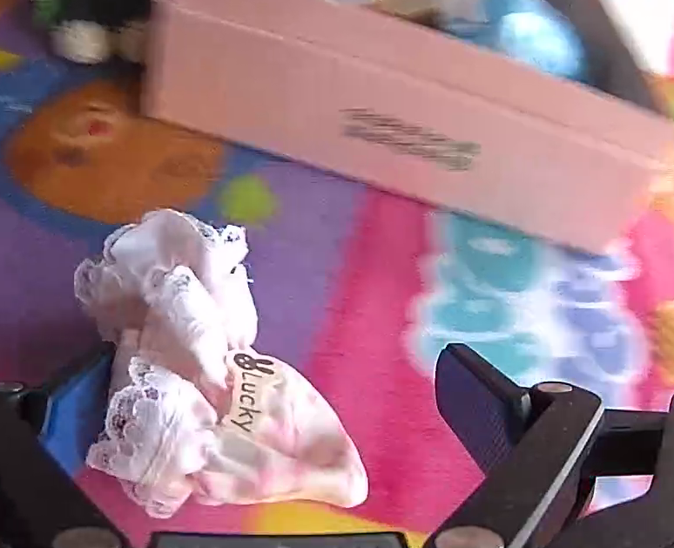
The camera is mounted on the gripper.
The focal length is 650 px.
The estimated depth of the point at (x=663, y=437) from the camera is 8cm.
The direct distance between the point at (x=346, y=346) and the point at (x=500, y=411) works out to 9cm.
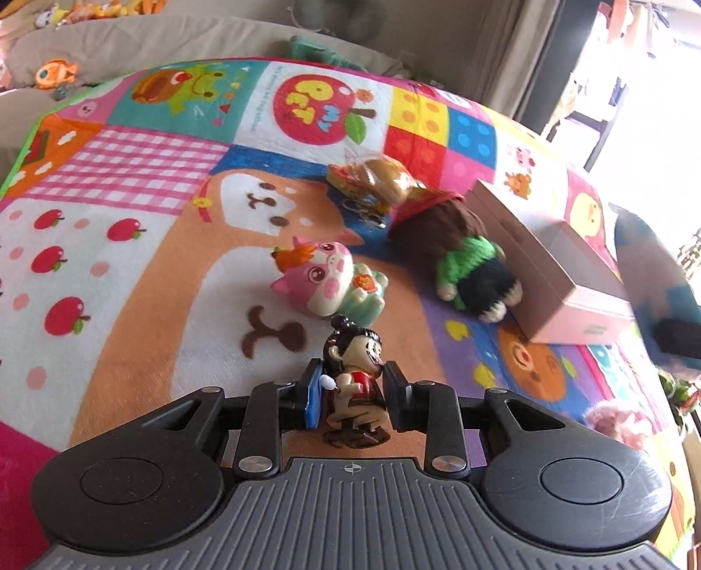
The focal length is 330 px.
The estimated depth of the point at (x=403, y=247) from the camera is 30cm.
The direct distance between the point at (x=431, y=228) and the point at (x=403, y=247) works out to 4cm.
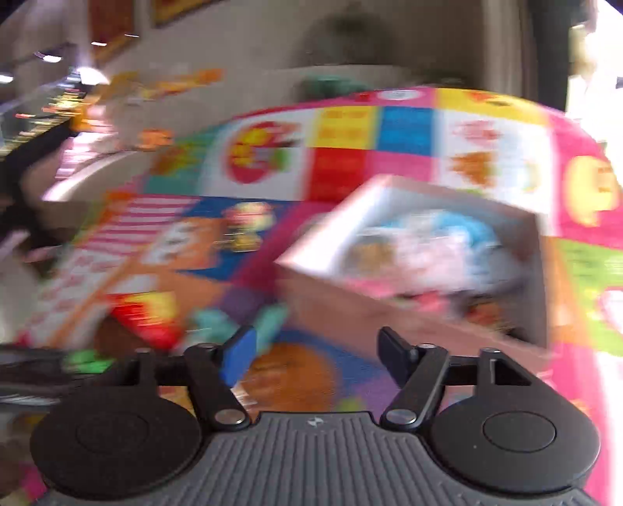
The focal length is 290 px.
The estimated depth of the point at (x=344, y=168) from the camera is 42cm.
The direct distance between the point at (x=420, y=317) and the point at (x=276, y=73) works out to 117cm.
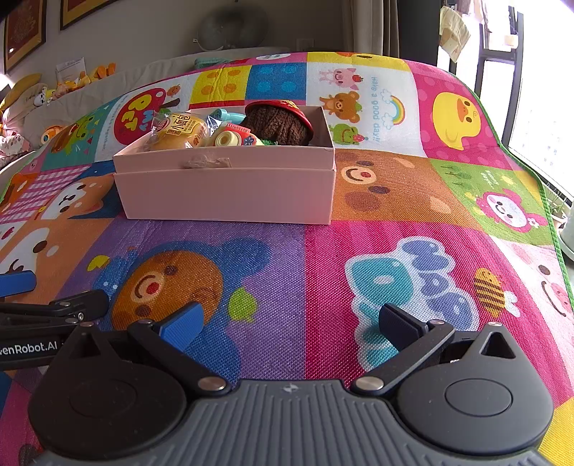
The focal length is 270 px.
The estimated depth of the point at (x=484, y=112) from the camera is 38cm.
The direct distance between the point at (x=227, y=45) and the point at (x=484, y=112) works out to 102cm.
